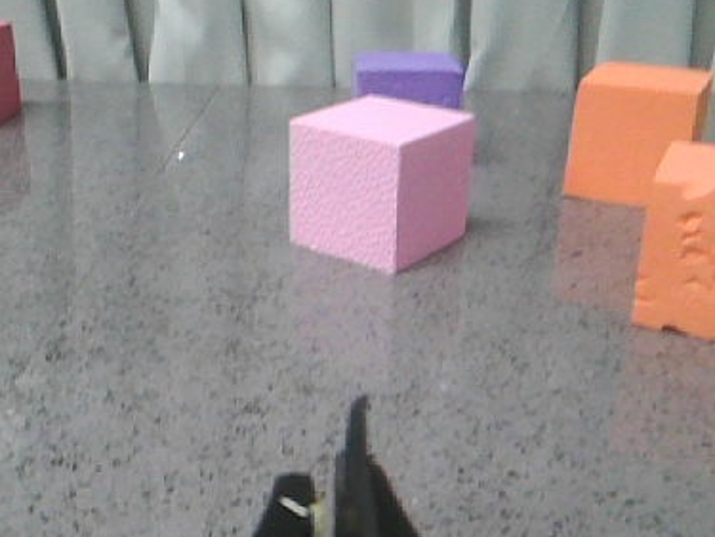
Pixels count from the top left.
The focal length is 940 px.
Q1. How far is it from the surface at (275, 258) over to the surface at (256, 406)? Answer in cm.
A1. 13.0

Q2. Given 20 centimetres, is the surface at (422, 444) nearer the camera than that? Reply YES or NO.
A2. NO

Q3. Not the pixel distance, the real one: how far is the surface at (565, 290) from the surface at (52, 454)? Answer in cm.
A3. 22.5

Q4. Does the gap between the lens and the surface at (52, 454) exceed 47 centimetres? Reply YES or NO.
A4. NO

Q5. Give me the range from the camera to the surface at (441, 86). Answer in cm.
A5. 53.8

